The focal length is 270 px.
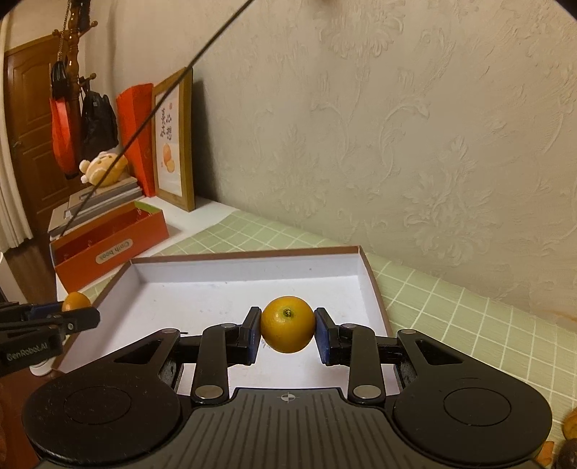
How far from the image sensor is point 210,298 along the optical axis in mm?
336

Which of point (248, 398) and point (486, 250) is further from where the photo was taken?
point (486, 250)

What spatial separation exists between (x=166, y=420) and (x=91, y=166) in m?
0.986

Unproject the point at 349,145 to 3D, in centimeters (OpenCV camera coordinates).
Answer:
(9.4, -15.3, 36.2)

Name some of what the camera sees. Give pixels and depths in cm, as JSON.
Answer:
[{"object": "shallow brown white-lined cardboard box", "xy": [371, 285], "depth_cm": 27.1}]

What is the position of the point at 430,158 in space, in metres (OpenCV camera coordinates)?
(0.181, -0.115, 0.288)

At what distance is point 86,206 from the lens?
2.202ft

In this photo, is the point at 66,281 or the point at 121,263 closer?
the point at 66,281

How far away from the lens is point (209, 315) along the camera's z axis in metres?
0.308

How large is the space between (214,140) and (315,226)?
1.060ft

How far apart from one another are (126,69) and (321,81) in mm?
1047

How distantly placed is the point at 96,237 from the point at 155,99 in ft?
1.413

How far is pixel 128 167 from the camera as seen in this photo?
82.3 centimetres

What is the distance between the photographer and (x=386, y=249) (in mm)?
392

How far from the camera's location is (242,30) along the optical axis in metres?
0.380

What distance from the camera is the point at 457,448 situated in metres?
0.034

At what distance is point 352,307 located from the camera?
30.1 centimetres

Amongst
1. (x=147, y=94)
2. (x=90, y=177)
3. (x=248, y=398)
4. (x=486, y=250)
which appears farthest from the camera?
(x=90, y=177)
